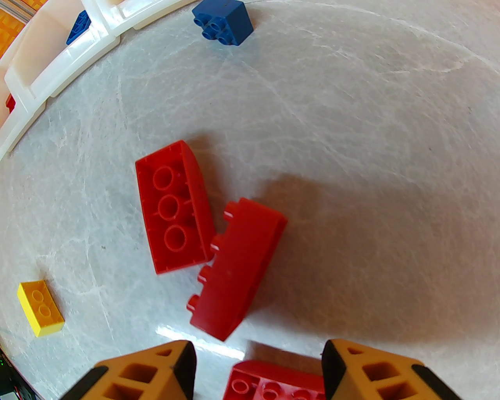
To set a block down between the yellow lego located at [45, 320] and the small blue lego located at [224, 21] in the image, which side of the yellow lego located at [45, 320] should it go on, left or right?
Right.
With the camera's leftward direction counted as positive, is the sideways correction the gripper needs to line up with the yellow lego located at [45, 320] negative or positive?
Positive.
